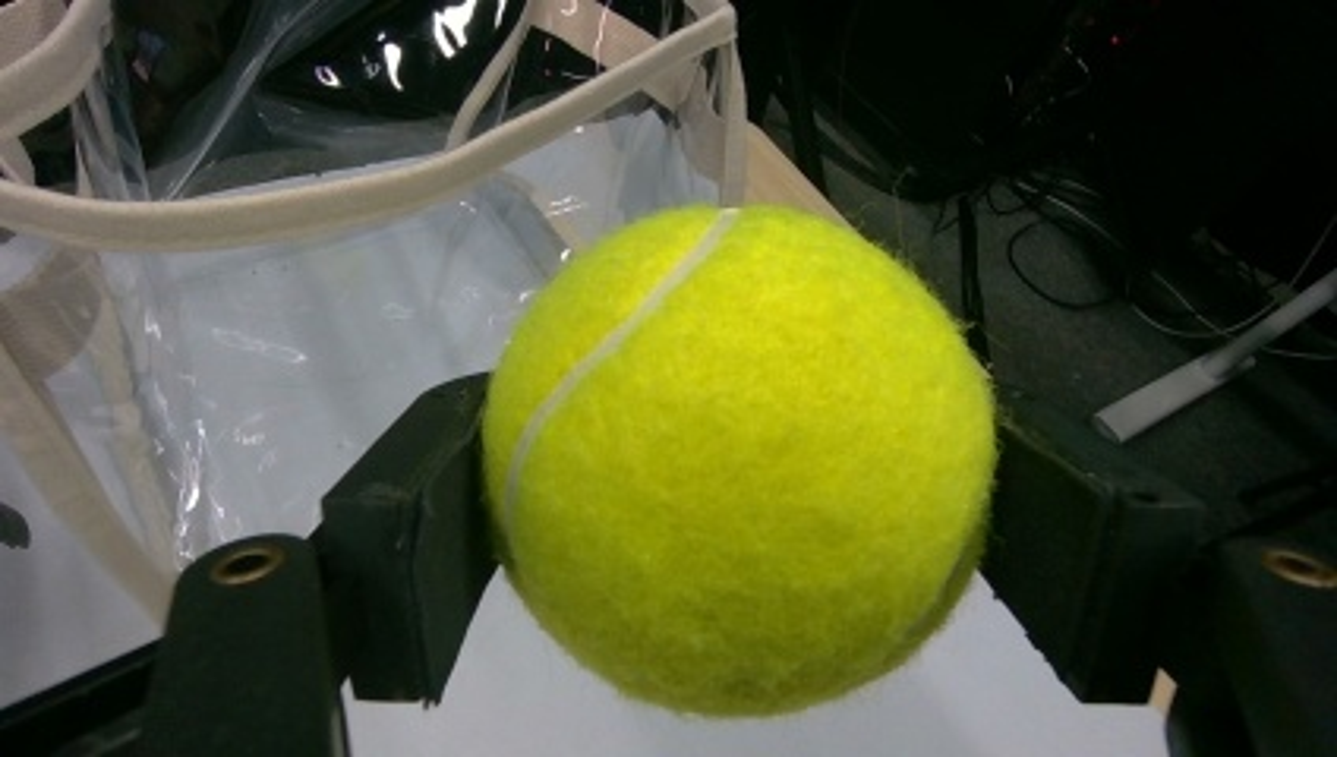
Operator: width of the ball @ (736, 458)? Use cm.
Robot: About 5.9 centimeters.
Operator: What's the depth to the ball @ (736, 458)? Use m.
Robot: About 0.068 meters.
